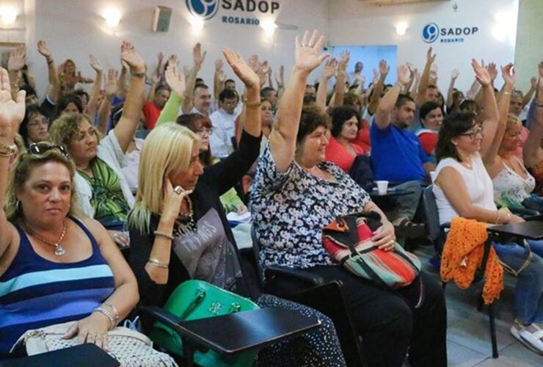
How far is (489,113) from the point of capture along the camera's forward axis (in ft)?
13.1

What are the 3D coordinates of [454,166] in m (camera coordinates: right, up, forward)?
(1.14, 0.10, 3.58)

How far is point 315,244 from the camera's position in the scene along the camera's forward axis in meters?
2.68

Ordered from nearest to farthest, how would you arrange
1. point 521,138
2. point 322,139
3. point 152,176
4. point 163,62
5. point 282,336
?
point 282,336, point 152,176, point 322,139, point 521,138, point 163,62

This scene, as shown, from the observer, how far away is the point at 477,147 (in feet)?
12.1

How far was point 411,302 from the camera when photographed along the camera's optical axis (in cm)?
267

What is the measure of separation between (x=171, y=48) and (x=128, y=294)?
320 inches

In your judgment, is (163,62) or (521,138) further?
(163,62)

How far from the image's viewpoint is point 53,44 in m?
8.26

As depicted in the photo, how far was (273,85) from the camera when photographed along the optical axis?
35.7 feet

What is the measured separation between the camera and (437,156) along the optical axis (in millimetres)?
3797

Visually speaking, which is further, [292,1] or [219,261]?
[292,1]

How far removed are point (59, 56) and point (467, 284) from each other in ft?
23.0

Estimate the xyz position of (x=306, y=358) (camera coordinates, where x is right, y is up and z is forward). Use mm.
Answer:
(131, -660, 2158)

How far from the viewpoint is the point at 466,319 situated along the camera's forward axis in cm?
362

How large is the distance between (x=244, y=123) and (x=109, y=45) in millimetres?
6787

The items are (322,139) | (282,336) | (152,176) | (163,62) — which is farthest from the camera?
(163,62)

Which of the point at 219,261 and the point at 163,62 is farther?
the point at 163,62

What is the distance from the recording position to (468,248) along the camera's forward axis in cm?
321

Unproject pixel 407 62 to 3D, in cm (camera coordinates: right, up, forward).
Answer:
(253, 226, 1066)

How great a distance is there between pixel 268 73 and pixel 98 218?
266 inches

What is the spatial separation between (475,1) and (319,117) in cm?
815

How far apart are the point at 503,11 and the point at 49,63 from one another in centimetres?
709
